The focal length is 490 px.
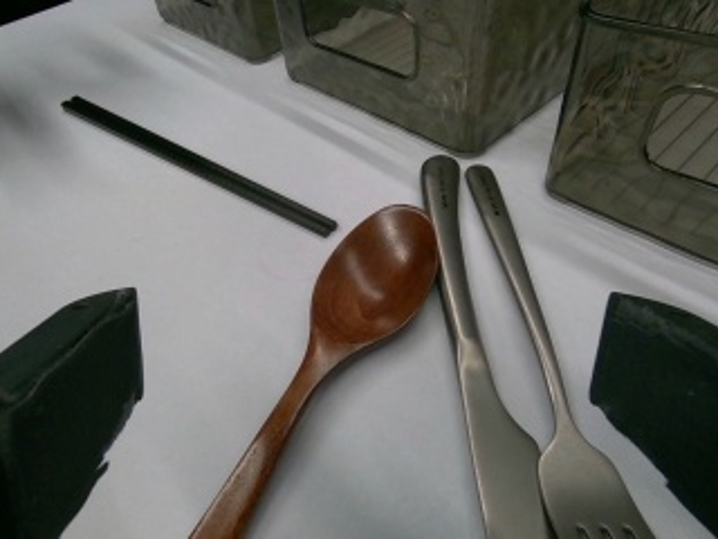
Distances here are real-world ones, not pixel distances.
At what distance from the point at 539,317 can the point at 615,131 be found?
7.3 cm

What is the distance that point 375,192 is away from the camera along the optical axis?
0.765ft

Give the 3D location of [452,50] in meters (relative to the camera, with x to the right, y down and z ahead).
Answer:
(0.039, -0.093, 0.211)

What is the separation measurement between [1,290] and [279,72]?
0.214 metres

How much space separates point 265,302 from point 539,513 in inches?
4.60

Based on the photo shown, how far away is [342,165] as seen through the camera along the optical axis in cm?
24.9

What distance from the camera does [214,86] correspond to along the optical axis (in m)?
0.323

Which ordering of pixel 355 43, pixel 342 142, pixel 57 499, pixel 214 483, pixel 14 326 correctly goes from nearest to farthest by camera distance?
pixel 57 499, pixel 214 483, pixel 14 326, pixel 342 142, pixel 355 43

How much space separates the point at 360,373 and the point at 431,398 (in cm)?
2.5

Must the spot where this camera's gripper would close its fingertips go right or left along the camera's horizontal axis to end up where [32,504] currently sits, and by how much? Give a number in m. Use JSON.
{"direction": "left", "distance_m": 0.039}

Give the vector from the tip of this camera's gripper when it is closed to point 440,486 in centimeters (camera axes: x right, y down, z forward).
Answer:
(2.5, 5.6, 3.1)

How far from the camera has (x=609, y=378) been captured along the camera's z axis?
84 millimetres

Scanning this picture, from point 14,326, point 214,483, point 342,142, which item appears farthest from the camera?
point 342,142

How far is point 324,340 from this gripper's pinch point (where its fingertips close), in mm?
58

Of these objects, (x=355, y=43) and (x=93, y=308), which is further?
(x=355, y=43)

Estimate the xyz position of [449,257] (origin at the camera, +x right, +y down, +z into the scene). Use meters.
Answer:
(0.035, -0.005, 0.196)

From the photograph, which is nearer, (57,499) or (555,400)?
(57,499)

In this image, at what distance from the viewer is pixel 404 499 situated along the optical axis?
0.464 feet

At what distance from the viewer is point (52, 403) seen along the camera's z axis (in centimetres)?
6.0

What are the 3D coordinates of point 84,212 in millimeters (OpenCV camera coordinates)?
(-146, -30, 247)

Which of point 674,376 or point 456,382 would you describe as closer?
point 674,376

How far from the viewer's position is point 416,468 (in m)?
0.147

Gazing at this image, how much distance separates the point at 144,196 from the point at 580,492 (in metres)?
0.229

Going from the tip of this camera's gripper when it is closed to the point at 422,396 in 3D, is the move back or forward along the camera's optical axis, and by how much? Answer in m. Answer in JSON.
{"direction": "forward", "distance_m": 0.050}

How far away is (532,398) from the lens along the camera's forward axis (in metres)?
0.159

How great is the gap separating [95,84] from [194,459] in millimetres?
315

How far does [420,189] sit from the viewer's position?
231 mm
